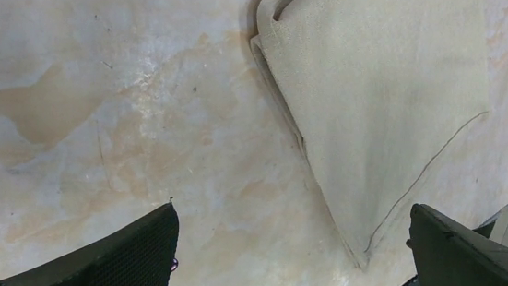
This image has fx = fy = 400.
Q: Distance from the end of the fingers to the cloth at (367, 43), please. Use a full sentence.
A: The separation between the fingertips and the cloth measures 8 in.
